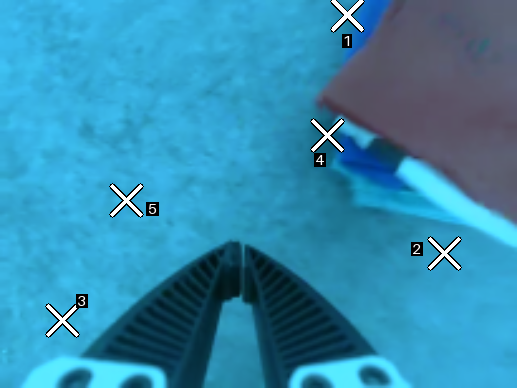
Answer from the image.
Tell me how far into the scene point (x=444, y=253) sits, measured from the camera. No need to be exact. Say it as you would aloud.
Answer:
twenty-six centimetres
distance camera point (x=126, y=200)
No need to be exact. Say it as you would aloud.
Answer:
twenty-five centimetres
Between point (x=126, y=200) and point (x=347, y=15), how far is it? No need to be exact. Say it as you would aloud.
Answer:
twenty-one centimetres
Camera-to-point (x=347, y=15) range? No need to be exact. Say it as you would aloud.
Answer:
twenty-seven centimetres
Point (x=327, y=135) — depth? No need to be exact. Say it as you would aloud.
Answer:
twenty-six centimetres
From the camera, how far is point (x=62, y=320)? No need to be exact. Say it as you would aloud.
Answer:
twenty-four centimetres
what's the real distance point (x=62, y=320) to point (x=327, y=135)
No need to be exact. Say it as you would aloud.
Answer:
twenty-two centimetres
